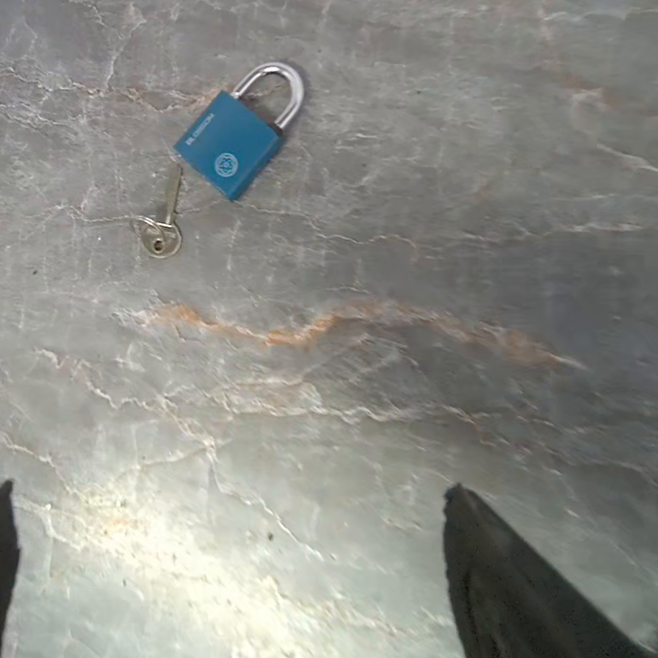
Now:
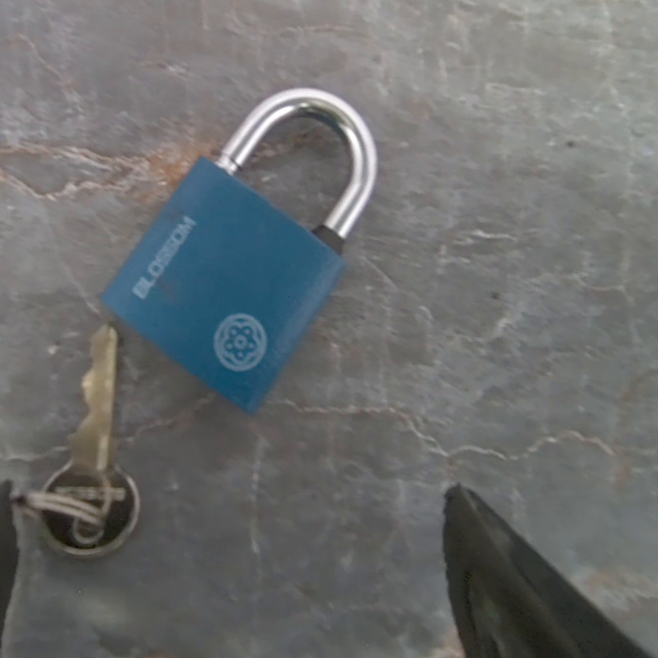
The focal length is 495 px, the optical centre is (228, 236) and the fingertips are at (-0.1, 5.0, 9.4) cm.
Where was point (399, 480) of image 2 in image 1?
[300, 246]
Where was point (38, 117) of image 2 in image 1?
[160, 77]
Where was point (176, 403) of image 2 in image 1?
[202, 201]
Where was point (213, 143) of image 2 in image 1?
[231, 87]
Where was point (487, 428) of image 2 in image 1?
[348, 227]
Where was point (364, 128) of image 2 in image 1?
[299, 80]
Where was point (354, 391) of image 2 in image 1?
[284, 204]
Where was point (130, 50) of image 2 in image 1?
[203, 48]
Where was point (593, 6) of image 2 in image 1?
[445, 21]
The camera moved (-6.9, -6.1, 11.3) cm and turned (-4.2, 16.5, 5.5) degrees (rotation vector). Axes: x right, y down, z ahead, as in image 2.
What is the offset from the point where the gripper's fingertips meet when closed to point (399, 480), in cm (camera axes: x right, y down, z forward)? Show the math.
Match in image 1: (300, 246)
Lens distortion: small
Corrected for the turn = (300, 246) rotated by (4.2, -16.5, -5.5) degrees = (155, 209)
Shift in y = 209 - 480 = -271 px
Pixels from centre = 209 - 236 = -27 px
Depth = (focal length * move down - pixels from centre * move ahead) / shift = (495 * (-6.1) - (-27) * 11.3) / (-271) = (-3019.5 - (-305.1)) / (-271) = -2714.4 / (-271) = 10.0 cm
Right of the camera: about 3.4 cm
Down from the camera: about 4.6 cm
From the fingertips = (right, down, depth) - fingertips = (3.4, 4.6, 10.0) - (-0.1, 5.0, 9.4) = (3.5, -0.4, 0.6) cm
Would the fingertips close on that exact spot? maybe
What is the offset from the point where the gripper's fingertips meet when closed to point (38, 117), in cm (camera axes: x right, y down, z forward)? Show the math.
Match in image 1: (160, 77)
Lens distortion: small, but non-square pixels can throw off triangulation
Estimated depth: about 11.4 cm
Right of the camera = (x - centre x) * depth / focal length = (38 - 228) * 11.4 / 495 = -4.4 cm
Down from the camera = (y - centre y) * depth / focal length = (117 - 236) * 11.4 / 495 = -2.7 cm
From the fingertips = (right, down, depth) - fingertips = (-4.4, -2.7, 11.4) - (-0.1, 5.0, 9.4) = (-4.3, -7.7, 2.0) cm
Would the fingertips close on that exact spot? no
